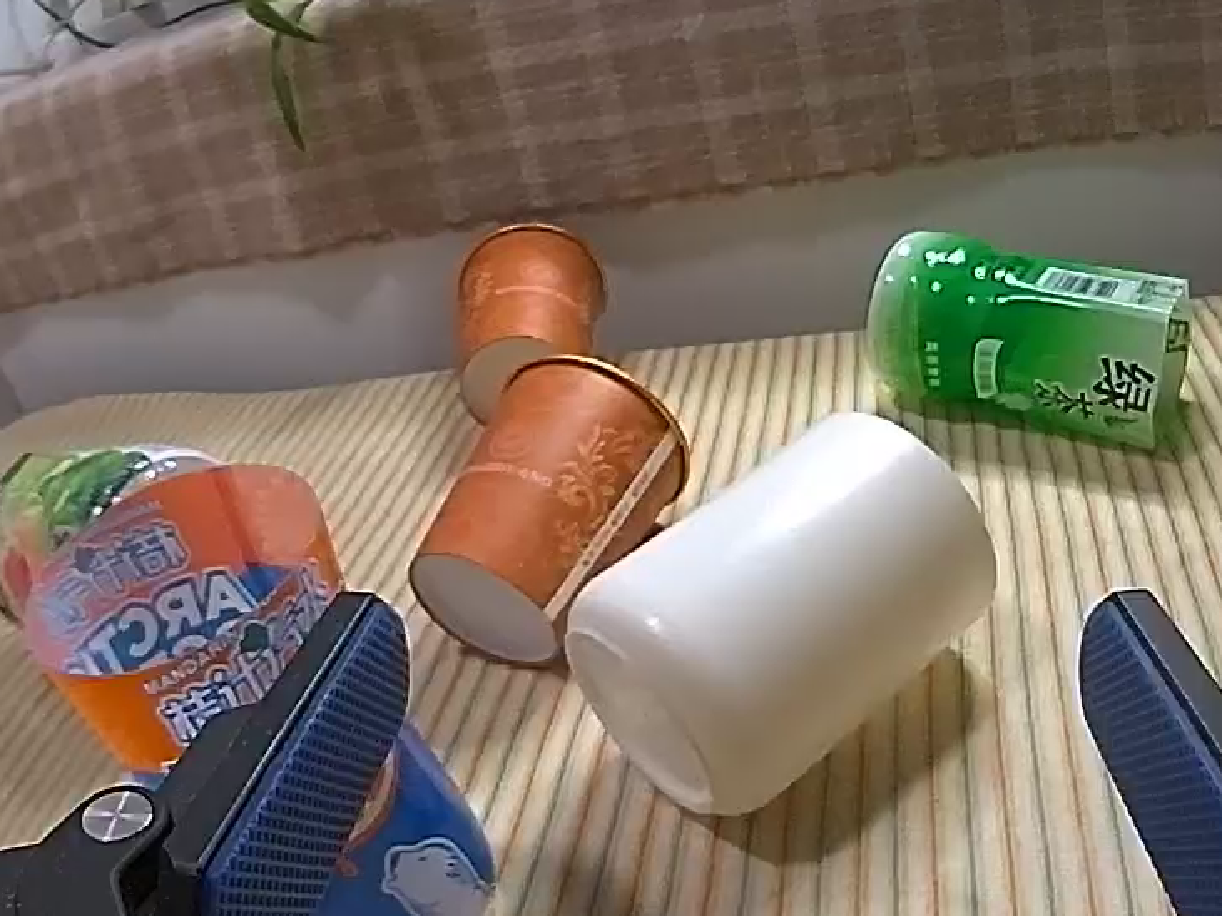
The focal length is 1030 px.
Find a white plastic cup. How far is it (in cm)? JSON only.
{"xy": [786, 607], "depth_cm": 22.9}
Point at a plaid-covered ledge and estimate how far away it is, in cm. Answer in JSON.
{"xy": [833, 27], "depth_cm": 45.4}
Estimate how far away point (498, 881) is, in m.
0.234
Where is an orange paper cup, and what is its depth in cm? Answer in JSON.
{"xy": [174, 607], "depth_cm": 16.5}
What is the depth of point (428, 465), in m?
0.427
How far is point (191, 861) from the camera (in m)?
0.067
